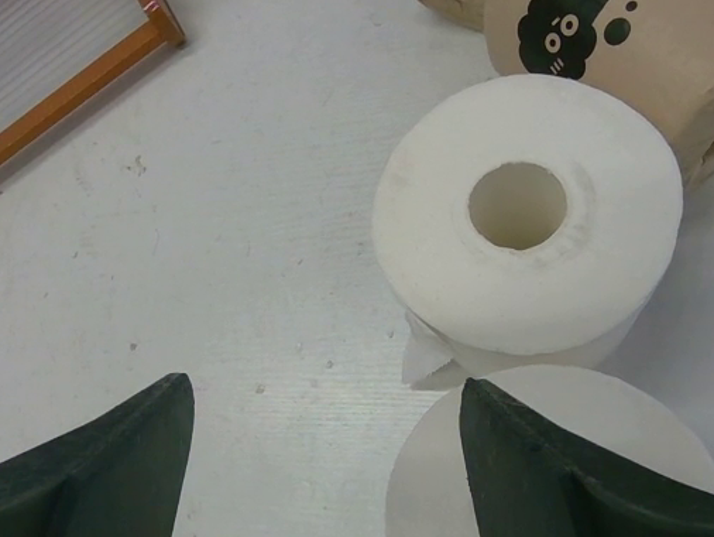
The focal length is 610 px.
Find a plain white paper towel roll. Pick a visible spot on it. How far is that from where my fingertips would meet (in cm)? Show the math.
Where the fingertips would meet: pixel (324, 388), depth ~ 14.9 cm
Plain white paper towel roll: pixel (529, 192), depth ~ 23.3 cm
Forward = object depth - fingertip depth = 23.3 - 14.9 = 8.4 cm
Right of the fingertips ~ 7.7 cm
Down from the fingertips ~ -6.4 cm
Straight-line distance = sqrt(forward**2 + right**2 + down**2) = sqrt(8.4**2 + 7.7**2 + (-6.4)**2) = 13.1 cm
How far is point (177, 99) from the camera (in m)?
0.42
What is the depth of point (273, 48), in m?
0.41
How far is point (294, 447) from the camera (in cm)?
33.5
